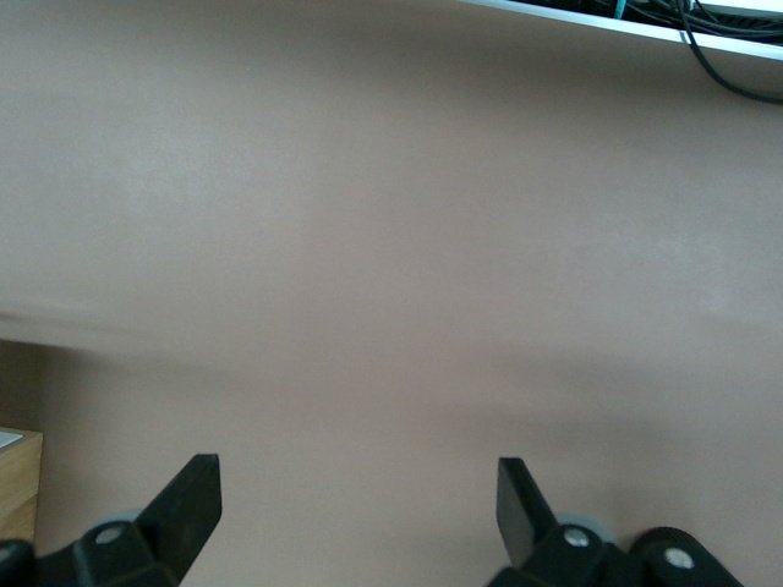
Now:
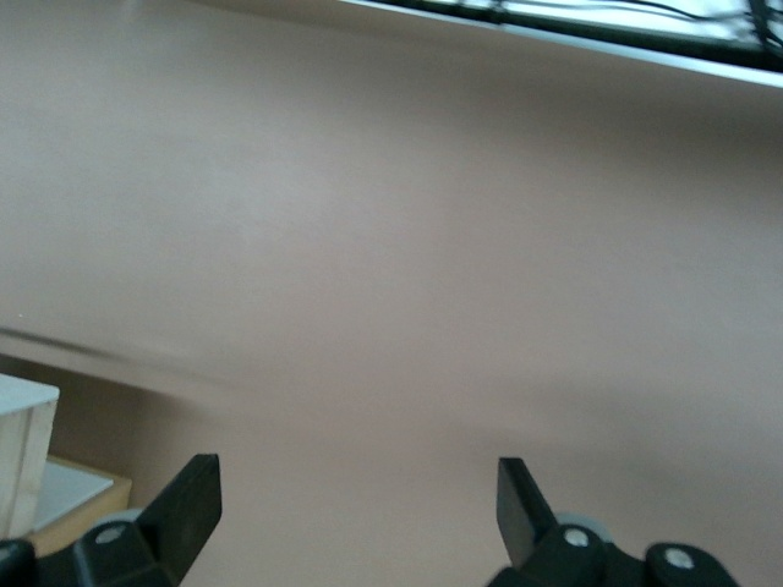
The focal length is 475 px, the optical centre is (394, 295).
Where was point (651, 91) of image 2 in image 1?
[492, 31]
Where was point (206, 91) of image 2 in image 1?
[72, 46]
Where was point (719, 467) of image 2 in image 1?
[571, 361]
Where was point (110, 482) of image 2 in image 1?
[20, 436]
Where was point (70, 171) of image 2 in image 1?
out of view
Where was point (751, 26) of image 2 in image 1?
out of view
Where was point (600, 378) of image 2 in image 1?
[466, 293]
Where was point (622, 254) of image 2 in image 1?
[477, 182]
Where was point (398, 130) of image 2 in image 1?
[266, 78]
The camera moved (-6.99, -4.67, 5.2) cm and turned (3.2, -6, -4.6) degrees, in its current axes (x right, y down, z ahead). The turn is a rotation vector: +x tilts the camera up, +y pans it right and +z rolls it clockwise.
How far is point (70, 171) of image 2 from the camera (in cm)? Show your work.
In image 1: out of view, so can't triangulate
Estimated depth: about 52.1 cm
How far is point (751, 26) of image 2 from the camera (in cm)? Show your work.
In image 1: out of view, so can't triangulate
Estimated depth: about 45.0 cm
